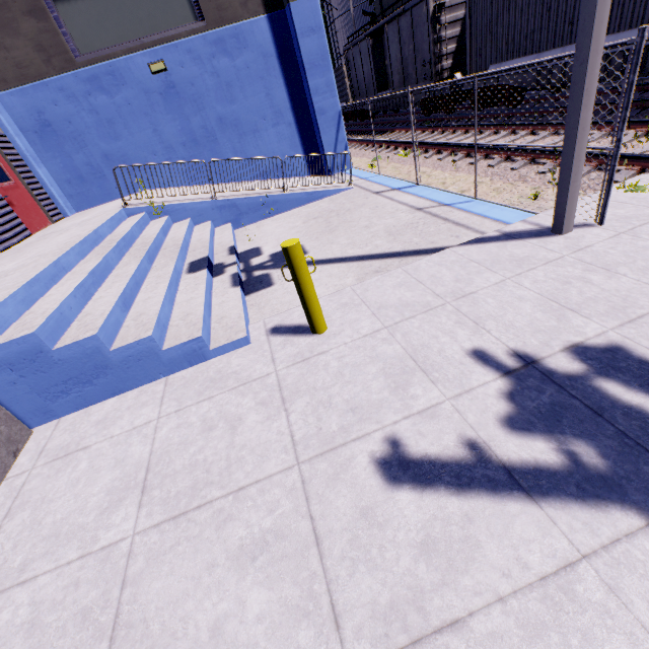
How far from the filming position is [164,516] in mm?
2590

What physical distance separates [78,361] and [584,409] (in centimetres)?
499

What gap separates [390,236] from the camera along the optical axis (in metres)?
6.22

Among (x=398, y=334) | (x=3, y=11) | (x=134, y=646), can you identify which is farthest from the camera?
(x=3, y=11)

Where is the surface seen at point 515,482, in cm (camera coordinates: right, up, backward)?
(125, -103, -213)

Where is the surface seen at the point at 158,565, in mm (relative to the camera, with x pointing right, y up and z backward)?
(-1174, -1705, -2297)

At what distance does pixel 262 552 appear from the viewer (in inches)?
86.1

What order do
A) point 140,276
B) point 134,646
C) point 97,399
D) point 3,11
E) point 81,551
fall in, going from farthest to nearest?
point 3,11
point 140,276
point 97,399
point 81,551
point 134,646

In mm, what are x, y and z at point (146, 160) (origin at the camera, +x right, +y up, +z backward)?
(-6140, 5650, -11195)

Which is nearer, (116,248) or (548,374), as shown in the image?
(548,374)

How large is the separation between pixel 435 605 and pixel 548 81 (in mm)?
14485

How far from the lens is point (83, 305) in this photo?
178 inches

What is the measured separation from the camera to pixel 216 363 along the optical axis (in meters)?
4.13

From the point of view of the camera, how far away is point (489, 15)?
38.5 feet

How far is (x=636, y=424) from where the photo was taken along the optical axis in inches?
87.4

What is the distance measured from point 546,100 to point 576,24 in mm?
4093

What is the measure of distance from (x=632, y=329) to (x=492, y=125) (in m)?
10.7

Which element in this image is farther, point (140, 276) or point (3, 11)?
point (3, 11)

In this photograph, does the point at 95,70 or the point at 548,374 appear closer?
the point at 548,374

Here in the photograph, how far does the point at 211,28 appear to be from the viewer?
10.0 m

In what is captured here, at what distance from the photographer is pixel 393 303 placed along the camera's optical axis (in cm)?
418

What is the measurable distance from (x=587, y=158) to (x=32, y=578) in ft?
31.6

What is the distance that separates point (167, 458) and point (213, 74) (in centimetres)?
1221
